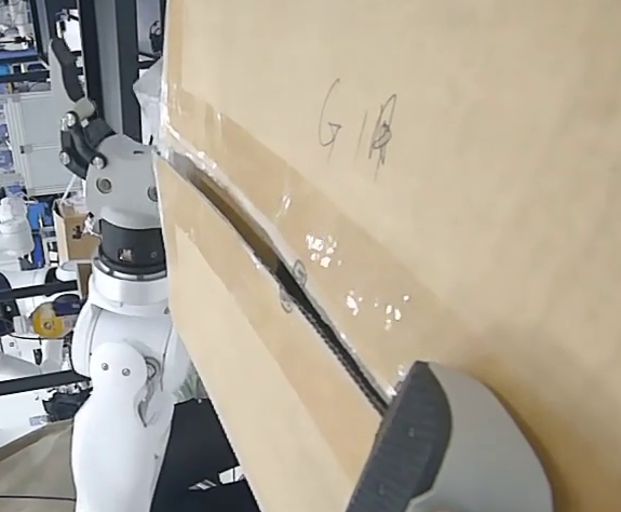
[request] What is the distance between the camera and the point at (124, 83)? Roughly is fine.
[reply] 26 in
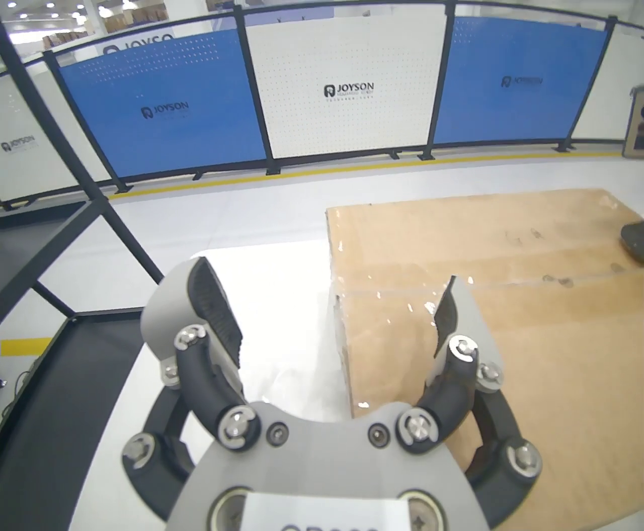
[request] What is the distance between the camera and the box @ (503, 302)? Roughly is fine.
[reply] 6 in
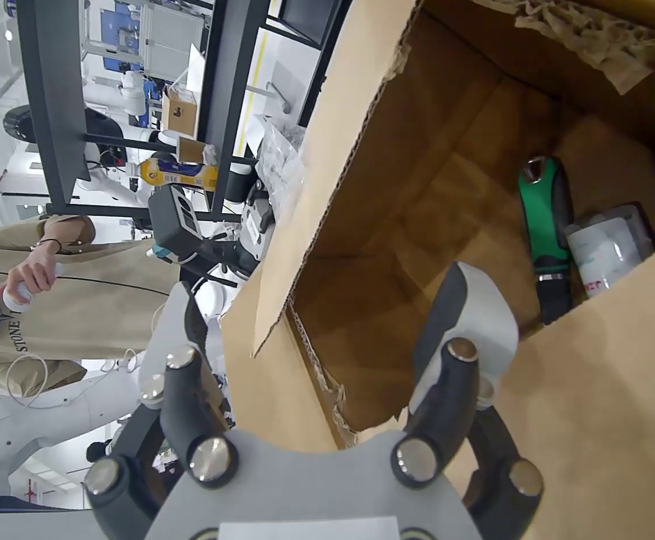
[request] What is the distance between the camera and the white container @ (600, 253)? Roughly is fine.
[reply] 6 in
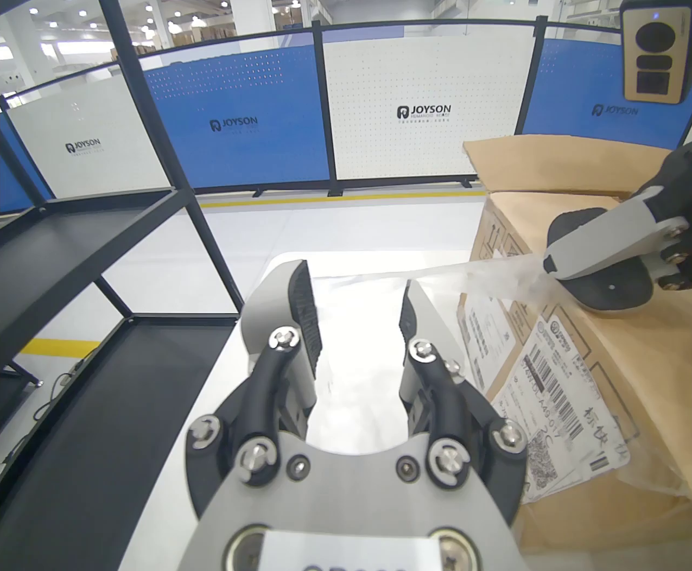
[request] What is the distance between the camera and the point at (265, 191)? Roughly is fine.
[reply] 105 in
